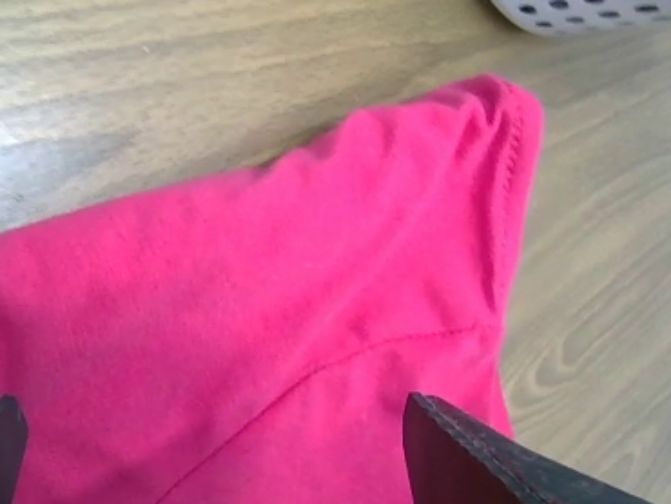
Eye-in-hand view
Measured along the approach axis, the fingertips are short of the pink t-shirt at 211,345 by 27 millimetres.
